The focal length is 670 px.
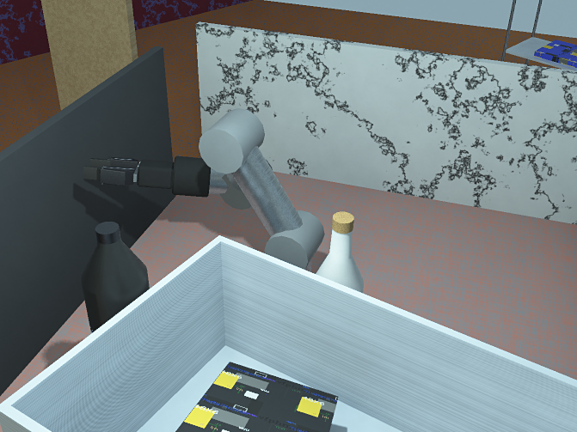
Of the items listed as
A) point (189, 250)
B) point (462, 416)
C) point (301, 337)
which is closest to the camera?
point (462, 416)

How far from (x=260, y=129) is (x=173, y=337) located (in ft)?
1.188

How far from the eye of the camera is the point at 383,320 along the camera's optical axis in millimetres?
911

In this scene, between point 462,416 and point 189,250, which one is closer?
point 462,416

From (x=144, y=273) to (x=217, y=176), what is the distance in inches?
14.78

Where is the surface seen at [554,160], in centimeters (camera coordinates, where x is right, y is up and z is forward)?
(56.6, 11.9, 141.2)

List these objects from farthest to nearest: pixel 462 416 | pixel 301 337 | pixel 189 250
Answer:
1. pixel 189 250
2. pixel 301 337
3. pixel 462 416

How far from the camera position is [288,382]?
3.155 ft

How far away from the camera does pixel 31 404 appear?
2.568 feet

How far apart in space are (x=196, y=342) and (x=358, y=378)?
10.17 inches

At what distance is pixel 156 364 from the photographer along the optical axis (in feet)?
3.216

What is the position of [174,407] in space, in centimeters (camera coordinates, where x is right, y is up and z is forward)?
(-17.2, -29.2, 103.0)

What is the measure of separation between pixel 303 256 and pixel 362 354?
0.707 feet

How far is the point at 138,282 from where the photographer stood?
0.911 meters

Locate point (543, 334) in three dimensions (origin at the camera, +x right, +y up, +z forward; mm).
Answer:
(454, -211, 1178)

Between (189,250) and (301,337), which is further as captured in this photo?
(189,250)

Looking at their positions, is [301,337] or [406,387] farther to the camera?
[301,337]

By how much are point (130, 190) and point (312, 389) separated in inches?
30.65

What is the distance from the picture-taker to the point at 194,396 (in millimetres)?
1048

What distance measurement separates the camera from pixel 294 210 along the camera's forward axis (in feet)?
3.719

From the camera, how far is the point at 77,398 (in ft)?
2.791

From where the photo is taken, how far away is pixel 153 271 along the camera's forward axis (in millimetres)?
1310

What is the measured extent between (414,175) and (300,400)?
0.760m
